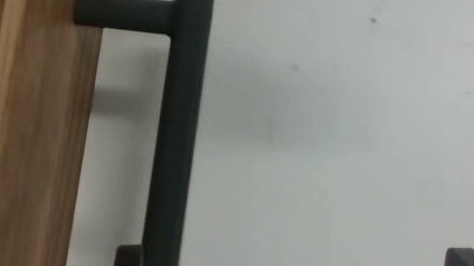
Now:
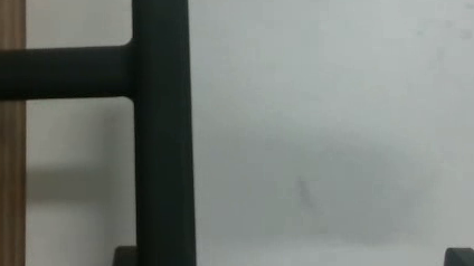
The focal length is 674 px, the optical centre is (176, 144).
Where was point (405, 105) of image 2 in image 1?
out of view
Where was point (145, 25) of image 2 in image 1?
moved
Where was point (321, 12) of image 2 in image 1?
out of view
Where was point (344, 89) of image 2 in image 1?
out of view
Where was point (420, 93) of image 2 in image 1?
out of view
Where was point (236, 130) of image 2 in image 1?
out of view
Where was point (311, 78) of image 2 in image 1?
out of view
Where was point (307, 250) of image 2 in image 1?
out of view
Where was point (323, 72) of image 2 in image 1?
out of view
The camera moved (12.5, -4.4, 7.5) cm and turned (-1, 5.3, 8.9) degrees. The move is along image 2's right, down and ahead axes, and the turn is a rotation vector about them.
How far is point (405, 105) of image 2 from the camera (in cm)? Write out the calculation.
Same point in image 1: out of view, so can't triangulate
Depth ≈ 24.1 cm
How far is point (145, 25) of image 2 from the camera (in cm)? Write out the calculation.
Same point in image 1: it moved, so can't triangulate
Depth ≈ 14.3 cm
